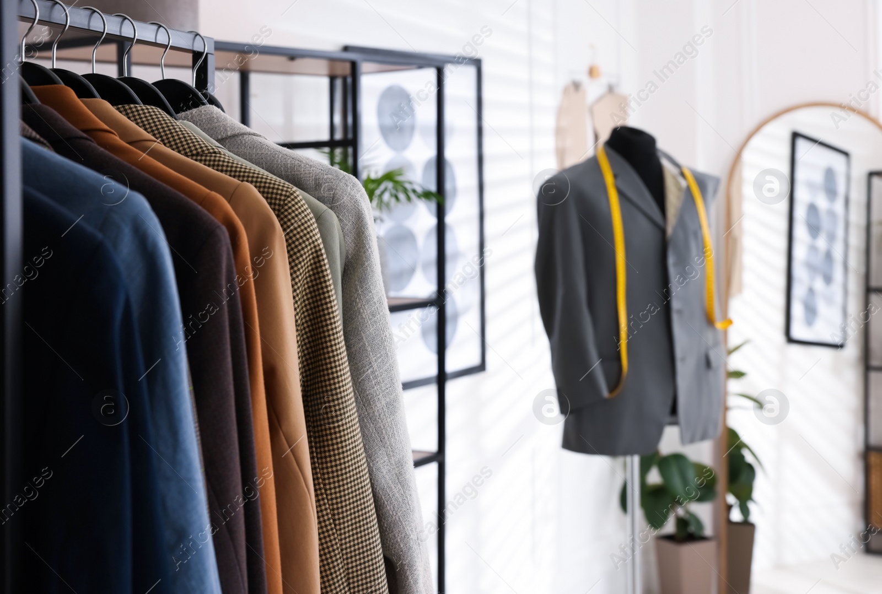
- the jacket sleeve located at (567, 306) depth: 2656 mm
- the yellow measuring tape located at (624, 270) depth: 2683 mm
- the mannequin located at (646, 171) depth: 2832 mm
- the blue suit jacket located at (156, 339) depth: 1450 mm
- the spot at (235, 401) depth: 1551 mm
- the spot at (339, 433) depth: 1647 mm
